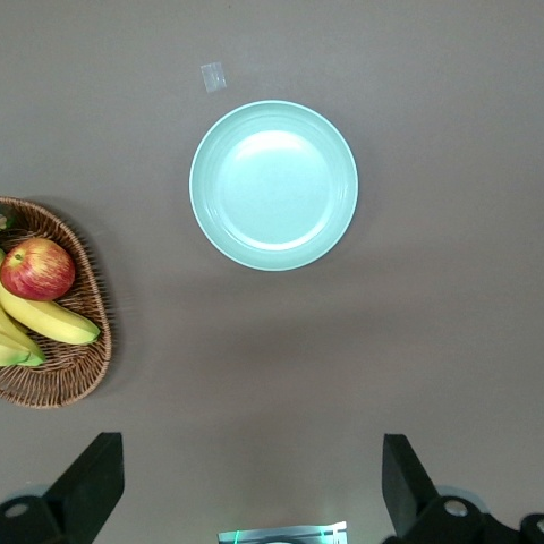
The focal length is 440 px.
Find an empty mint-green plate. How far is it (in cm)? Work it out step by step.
Location: (273, 186)
Opposite edges: (263, 270), (284, 101)
Size in pixels = √((284 - 263)² + (270 - 101)²) = 170 px
True size ≈ 19.7 cm
Distance = focal length · true size / size in pixels = 440 · 19.7 / 170 = 51.0 cm
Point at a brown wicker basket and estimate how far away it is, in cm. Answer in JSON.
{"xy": [52, 387], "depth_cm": 58.6}
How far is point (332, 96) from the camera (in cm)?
51.2
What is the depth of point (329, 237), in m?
0.535
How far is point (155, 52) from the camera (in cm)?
50.2
